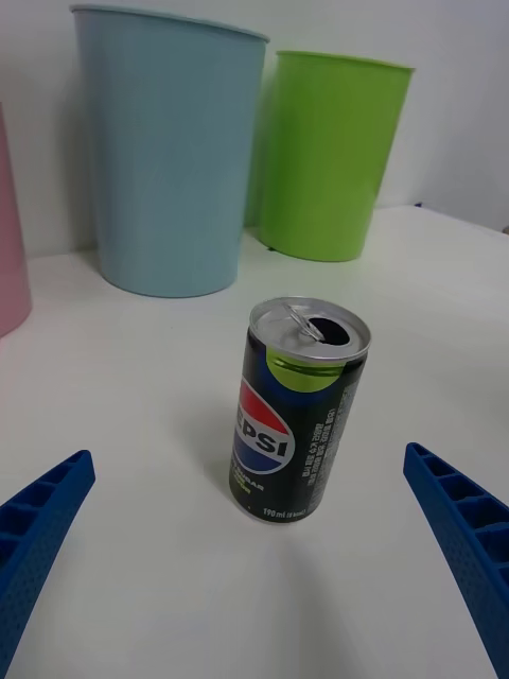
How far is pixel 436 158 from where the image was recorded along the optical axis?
872 millimetres

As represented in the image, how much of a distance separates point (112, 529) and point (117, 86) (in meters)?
0.311

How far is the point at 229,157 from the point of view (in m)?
0.363

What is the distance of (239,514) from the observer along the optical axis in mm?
214

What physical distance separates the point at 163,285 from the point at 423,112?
0.658 m

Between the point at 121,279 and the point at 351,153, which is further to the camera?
the point at 351,153

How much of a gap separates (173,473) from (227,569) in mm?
62

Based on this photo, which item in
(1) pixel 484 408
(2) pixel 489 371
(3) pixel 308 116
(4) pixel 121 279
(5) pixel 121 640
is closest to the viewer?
(5) pixel 121 640

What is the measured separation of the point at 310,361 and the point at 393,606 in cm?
11.9

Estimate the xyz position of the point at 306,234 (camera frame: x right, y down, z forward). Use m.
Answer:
(0.069, -0.135, 0.529)

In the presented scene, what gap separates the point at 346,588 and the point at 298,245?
0.423 m

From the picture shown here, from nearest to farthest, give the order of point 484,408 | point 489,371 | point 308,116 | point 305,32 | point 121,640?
point 121,640
point 484,408
point 489,371
point 308,116
point 305,32

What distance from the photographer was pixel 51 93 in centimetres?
39.6

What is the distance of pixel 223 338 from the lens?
360mm

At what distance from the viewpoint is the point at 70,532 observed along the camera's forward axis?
0.197 m

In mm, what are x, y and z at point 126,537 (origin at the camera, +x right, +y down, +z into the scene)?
(-60, 93, 197)

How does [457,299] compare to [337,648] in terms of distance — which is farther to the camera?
[457,299]

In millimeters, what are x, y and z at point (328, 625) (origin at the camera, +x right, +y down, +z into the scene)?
(31, 119, 173)

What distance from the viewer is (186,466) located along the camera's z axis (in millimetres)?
238

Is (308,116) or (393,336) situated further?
(308,116)

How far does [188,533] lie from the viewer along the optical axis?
0.662 feet

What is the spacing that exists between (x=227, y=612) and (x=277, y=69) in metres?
0.537

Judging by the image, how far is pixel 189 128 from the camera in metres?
0.331
